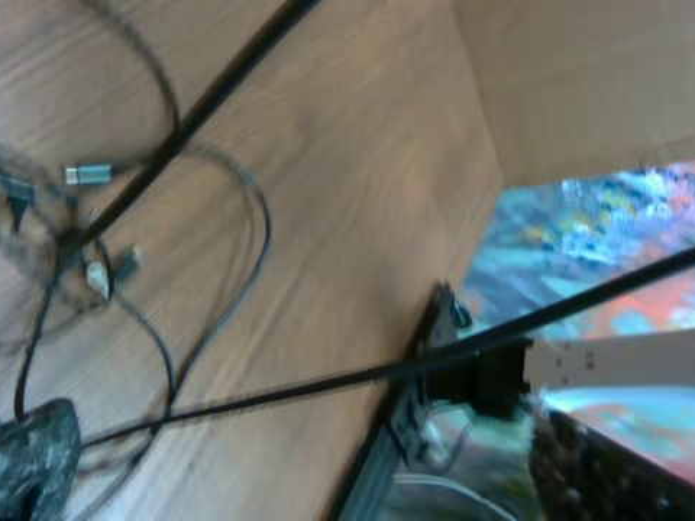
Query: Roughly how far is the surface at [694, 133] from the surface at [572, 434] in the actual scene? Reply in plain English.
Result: Close to 95.8 cm.
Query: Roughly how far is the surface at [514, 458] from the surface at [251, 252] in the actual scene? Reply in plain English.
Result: Close to 154.3 cm.
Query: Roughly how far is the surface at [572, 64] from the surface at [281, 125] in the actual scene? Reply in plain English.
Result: Close to 63.7 cm.
